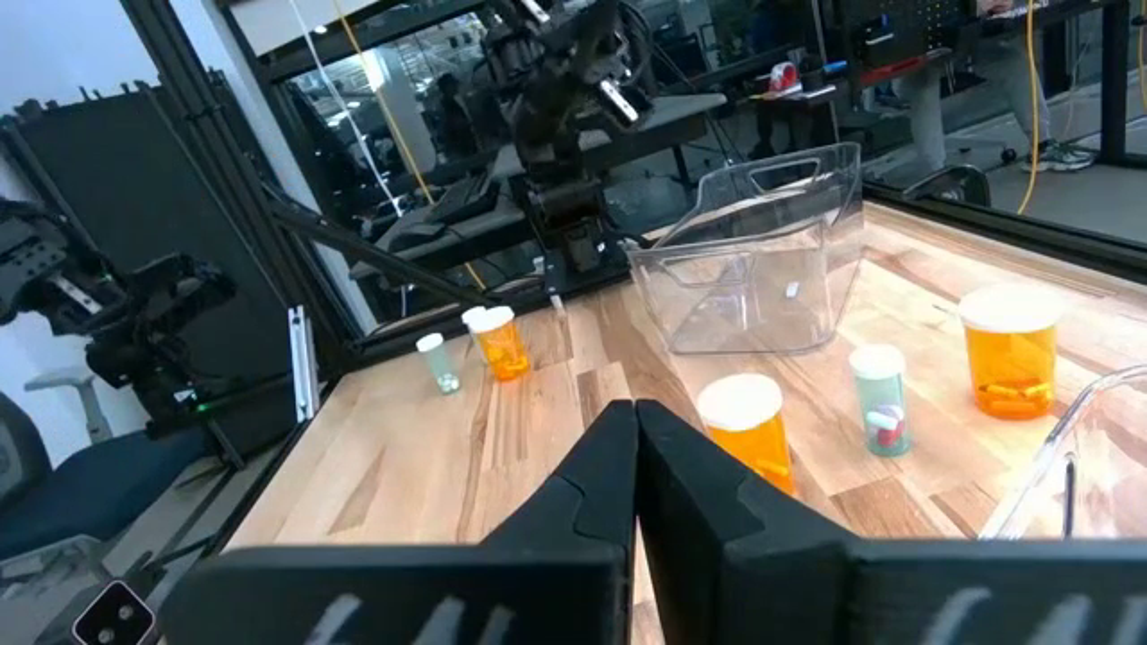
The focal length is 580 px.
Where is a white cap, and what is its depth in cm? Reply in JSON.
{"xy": [739, 402], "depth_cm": 31.8}
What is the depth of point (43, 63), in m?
2.577
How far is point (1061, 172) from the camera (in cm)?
271.5
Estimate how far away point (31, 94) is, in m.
2.525
